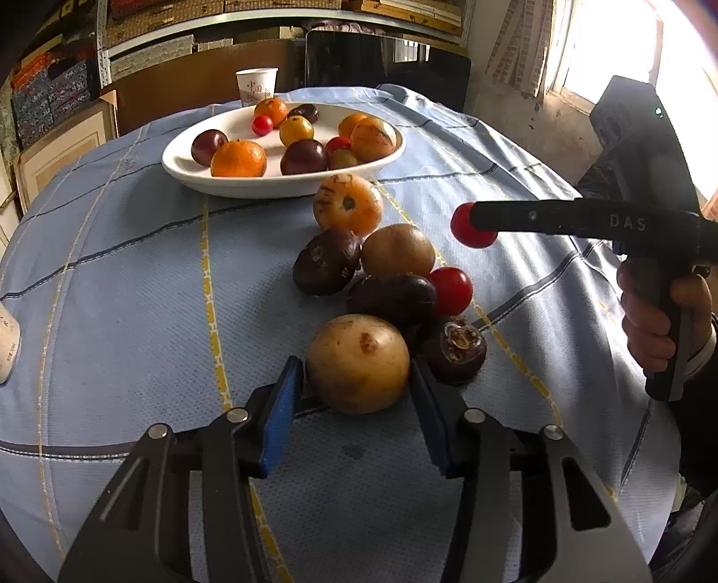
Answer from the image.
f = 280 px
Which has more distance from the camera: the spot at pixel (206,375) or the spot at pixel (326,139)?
The spot at pixel (326,139).
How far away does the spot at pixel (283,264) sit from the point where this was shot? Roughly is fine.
Approx. 17cm.
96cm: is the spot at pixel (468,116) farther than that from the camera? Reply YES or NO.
NO.
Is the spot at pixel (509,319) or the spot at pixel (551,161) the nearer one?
The spot at pixel (509,319).
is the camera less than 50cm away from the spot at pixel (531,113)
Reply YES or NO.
NO.
